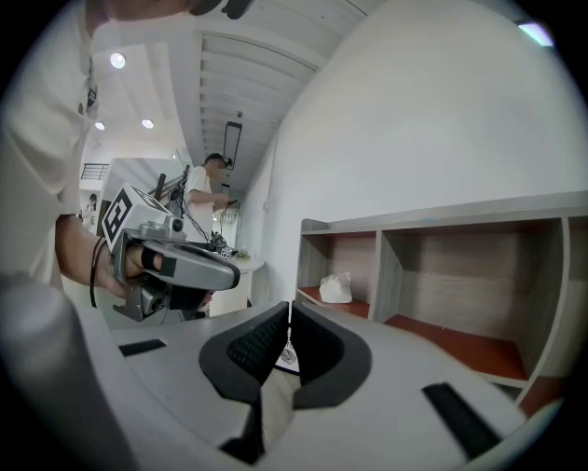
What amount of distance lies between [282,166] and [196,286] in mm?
1325

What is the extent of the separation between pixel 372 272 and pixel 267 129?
226.4cm

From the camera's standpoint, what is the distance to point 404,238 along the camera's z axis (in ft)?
0.99

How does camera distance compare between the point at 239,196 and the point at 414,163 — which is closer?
the point at 414,163

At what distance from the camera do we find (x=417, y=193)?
0.28m

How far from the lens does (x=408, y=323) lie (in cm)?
23.8

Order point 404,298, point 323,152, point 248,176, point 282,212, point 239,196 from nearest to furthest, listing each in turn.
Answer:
point 404,298 < point 323,152 < point 282,212 < point 248,176 < point 239,196

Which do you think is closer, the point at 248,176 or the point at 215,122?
the point at 215,122

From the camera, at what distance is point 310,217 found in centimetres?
73.1

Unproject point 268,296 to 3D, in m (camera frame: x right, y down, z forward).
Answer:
(-0.224, 0.541, 1.189)

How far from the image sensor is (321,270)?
564 millimetres

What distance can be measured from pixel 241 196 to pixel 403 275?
515.5cm

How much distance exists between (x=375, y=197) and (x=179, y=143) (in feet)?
21.40

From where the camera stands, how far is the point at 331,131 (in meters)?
0.63

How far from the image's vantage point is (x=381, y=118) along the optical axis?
1.201 ft

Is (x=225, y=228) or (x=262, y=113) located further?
(x=225, y=228)

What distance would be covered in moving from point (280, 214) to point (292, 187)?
256 millimetres

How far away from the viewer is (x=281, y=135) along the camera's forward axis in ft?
4.72

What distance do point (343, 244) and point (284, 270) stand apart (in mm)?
547

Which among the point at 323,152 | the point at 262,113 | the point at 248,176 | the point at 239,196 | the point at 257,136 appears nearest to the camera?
the point at 323,152

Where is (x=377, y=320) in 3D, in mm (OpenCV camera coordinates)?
(181, 184, 251)

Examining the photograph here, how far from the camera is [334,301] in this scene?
14.91 inches

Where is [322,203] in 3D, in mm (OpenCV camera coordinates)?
(137, -151, 650)
